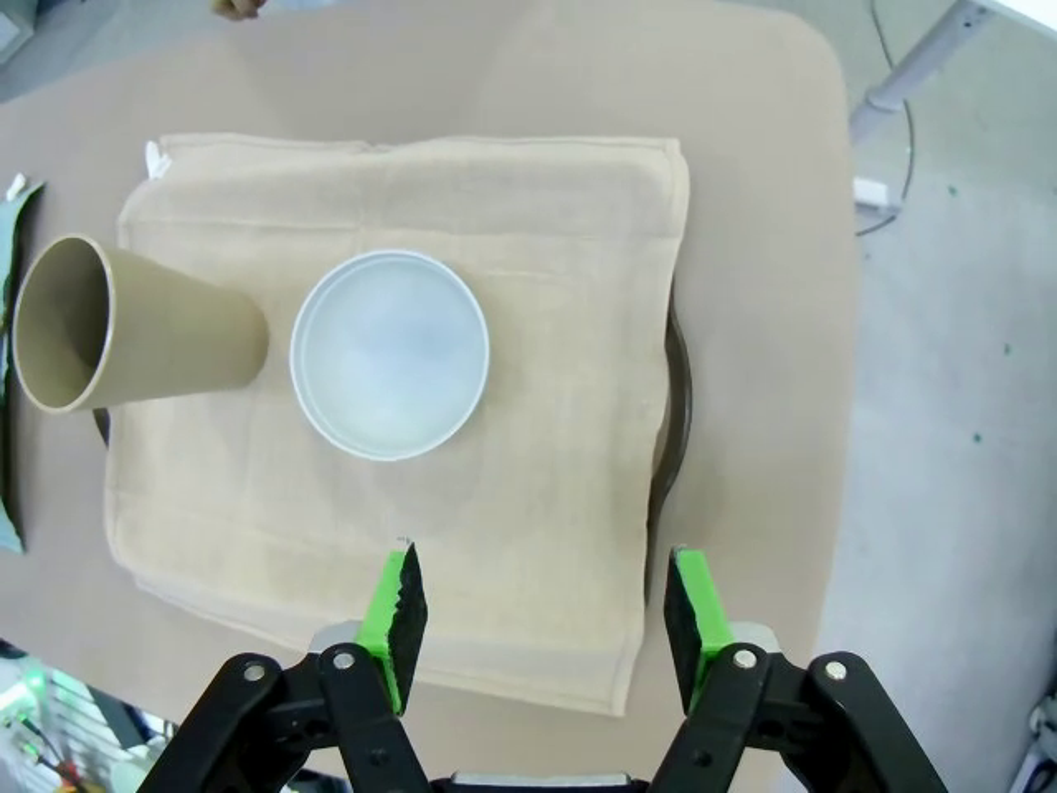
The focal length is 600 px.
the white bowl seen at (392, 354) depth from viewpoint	0.36 m
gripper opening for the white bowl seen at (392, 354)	0.12 m
